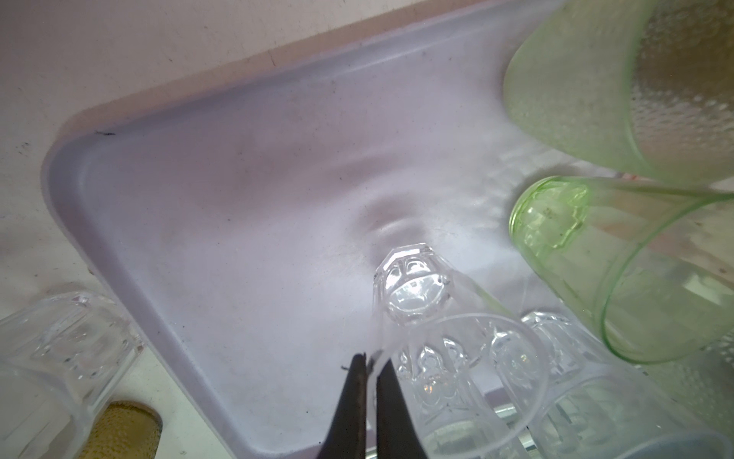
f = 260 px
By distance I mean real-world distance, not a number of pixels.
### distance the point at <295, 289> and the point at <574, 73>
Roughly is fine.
Straight line: 17 centimeters.

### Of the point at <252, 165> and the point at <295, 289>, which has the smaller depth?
Looks like the point at <252, 165>.

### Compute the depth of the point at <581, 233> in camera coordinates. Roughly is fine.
Depth: 11 centimeters.

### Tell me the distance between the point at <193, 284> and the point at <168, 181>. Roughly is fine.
Around 6 centimeters, point to point.

